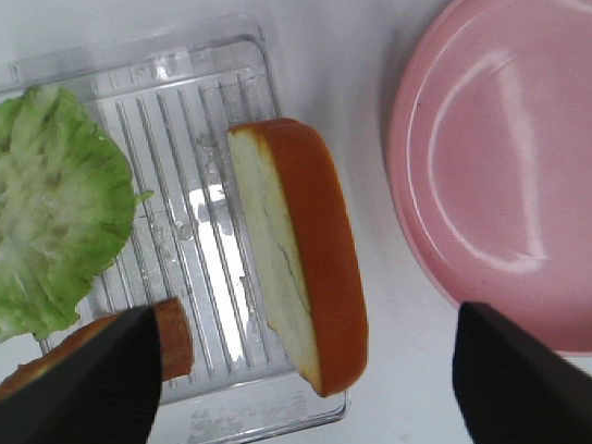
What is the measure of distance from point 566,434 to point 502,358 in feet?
0.070

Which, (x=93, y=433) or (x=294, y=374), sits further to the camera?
(x=294, y=374)

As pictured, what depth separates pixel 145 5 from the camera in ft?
0.932

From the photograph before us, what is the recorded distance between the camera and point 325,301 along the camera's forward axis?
0.166m

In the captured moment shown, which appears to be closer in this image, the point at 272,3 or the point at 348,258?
the point at 348,258

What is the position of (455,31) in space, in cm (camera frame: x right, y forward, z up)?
(8.4, 27.9, 10.1)

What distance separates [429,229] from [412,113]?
0.064 metres

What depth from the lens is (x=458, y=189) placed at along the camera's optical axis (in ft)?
0.973

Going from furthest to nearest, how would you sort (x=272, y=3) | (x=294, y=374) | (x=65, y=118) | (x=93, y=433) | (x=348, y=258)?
(x=294, y=374) → (x=272, y=3) → (x=65, y=118) → (x=348, y=258) → (x=93, y=433)

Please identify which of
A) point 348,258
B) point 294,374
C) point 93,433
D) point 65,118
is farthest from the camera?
point 294,374

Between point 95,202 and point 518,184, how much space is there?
0.229 meters

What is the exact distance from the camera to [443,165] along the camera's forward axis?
0.966ft

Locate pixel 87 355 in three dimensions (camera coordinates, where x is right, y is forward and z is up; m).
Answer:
(-0.036, 0.095, -0.023)

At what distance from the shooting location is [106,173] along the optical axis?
285 mm

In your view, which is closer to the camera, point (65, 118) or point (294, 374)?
point (65, 118)

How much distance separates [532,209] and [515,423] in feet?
0.758

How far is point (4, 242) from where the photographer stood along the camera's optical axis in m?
0.235

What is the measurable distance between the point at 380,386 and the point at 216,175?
153 millimetres

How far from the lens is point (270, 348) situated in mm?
307

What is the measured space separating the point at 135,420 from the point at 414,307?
0.738 feet

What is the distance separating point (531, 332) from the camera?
0.295m

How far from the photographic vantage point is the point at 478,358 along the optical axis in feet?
0.353

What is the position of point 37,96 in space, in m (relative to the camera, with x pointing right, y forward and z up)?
(-0.113, 0.238, 0.055)
